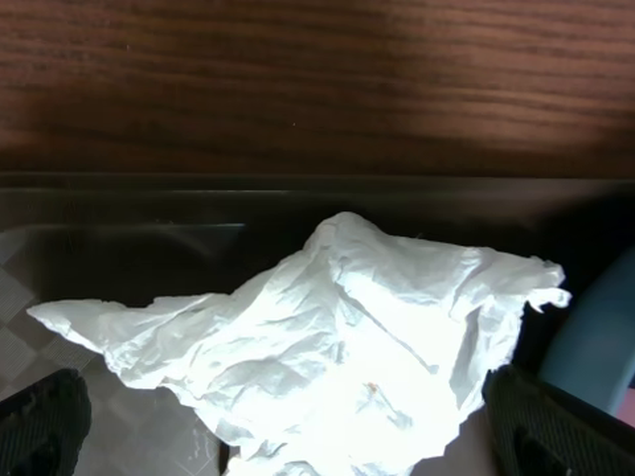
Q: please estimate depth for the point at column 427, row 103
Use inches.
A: 6.0 in
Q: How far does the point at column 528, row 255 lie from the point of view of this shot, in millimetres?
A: 163 mm
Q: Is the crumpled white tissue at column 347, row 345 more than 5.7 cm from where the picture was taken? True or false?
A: True
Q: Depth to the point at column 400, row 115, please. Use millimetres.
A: 149 mm
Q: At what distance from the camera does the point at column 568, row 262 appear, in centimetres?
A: 16.6 cm
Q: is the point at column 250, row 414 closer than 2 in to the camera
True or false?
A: False
